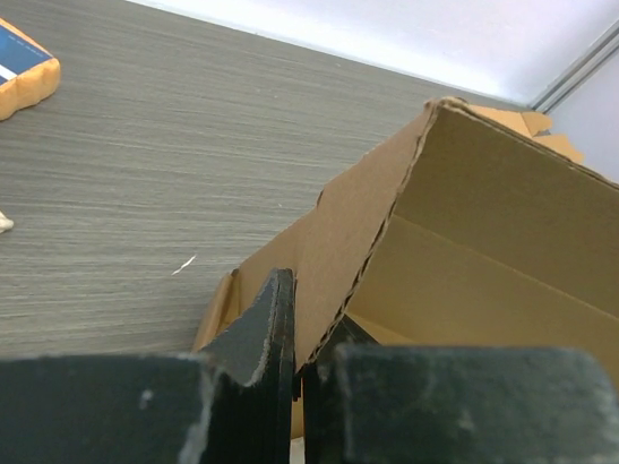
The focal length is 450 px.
Prompt: Is the surface at x=152, y=218 more remote from the camera than the surface at x=544, y=131?
Response: Nope.

Prompt: Quick one: depth of the surface at x=224, y=238? I need it in inches. Roughly is fine.
Response: 14 inches.

Prompt: Estimate depth: the surface at x=284, y=152. I need it in inches. Roughly is fine.
Response: 18 inches.

